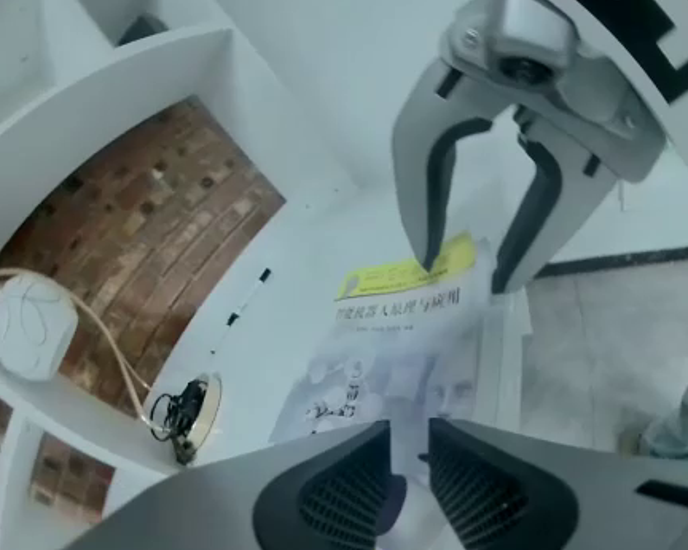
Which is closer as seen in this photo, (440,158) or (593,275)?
(440,158)

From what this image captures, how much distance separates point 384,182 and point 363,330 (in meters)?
0.491

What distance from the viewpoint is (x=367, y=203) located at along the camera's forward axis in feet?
1.845

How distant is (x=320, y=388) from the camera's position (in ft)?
0.668

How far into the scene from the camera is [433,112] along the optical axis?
3.49 inches

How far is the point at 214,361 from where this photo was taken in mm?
487

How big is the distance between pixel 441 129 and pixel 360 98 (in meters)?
0.506

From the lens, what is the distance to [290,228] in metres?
0.719

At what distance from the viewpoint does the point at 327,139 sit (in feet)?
1.892

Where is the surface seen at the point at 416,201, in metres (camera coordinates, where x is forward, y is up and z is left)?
(0.119, 0.039, -0.036)

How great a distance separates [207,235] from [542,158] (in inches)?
28.41

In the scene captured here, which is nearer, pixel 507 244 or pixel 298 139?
pixel 507 244

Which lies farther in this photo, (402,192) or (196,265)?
(196,265)

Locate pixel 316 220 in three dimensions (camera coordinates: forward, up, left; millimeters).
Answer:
(689, 151, 80)

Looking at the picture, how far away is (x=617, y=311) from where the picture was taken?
1.716 feet

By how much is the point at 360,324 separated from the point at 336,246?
0.282 m

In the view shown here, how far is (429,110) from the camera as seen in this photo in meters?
0.090
